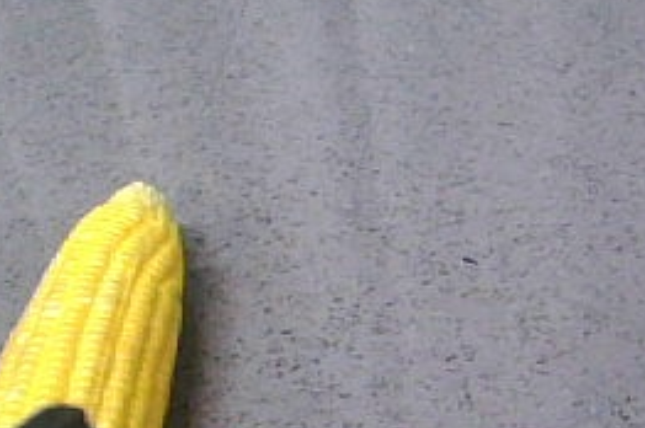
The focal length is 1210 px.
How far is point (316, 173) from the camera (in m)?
0.500
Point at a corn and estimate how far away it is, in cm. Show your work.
Pixel: (92, 345)
Edges: (15, 330), (168, 391)
Apparent size = sqrt((168 - 15)**2 + (391 - 330)**2) = 165 px
Actual size ~ 4.7 cm
Depth = focal length * actual size / apparent size = 1210 * 4.7 / 165 = 34.5 cm
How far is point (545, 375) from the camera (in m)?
0.391
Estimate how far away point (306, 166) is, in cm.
50.4
